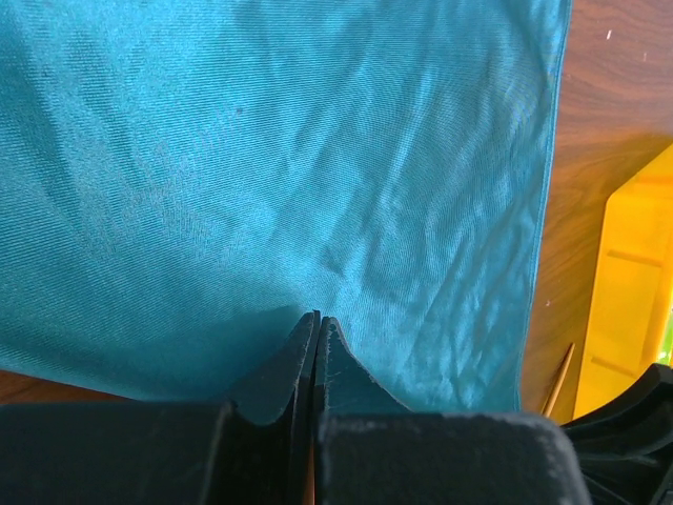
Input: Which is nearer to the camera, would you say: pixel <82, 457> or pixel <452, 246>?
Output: Closer: pixel <82, 457>
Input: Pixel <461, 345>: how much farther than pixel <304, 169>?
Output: 105 mm.
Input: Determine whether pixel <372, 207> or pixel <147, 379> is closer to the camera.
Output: Pixel <147, 379>, I think.
